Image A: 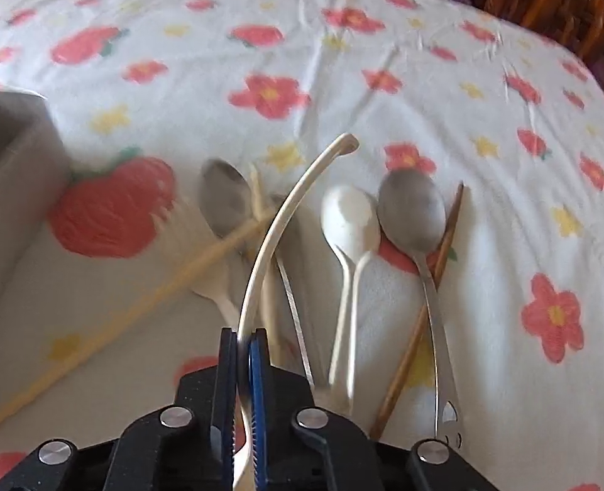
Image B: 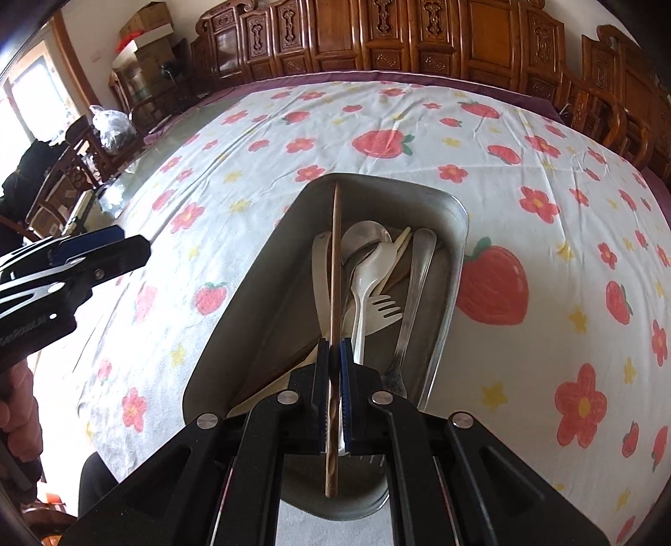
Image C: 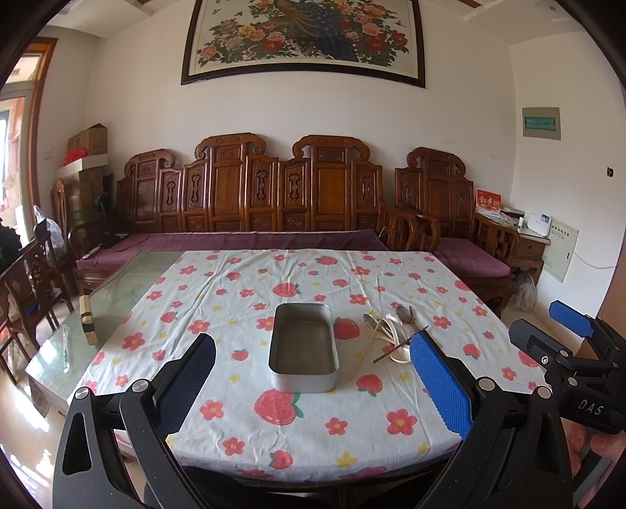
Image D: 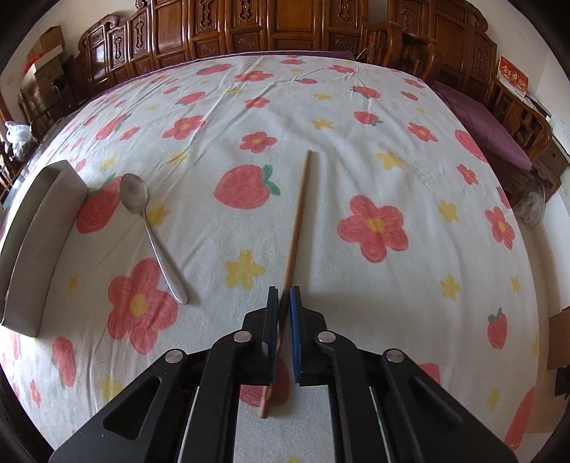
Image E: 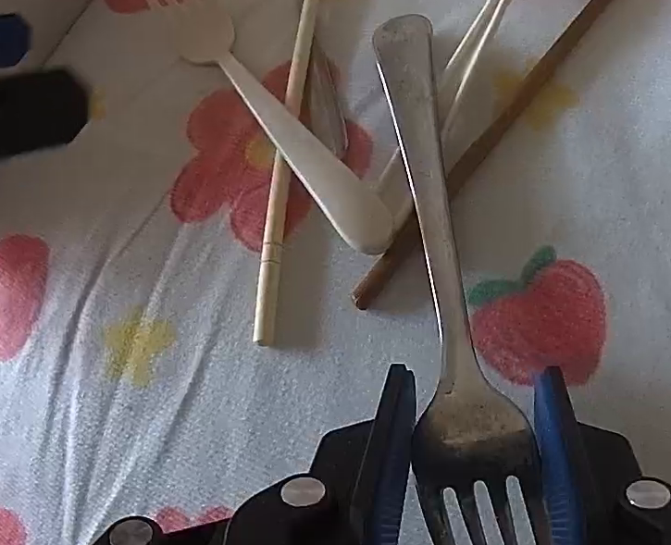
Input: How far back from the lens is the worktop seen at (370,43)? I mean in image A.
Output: 334 mm
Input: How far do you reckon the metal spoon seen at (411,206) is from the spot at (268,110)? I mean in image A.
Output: 120 mm
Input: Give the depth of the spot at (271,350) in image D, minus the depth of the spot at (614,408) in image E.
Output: -46 mm
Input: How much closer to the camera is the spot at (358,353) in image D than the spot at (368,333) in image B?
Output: 85 mm
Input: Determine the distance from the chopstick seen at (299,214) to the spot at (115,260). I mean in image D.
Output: 155 mm
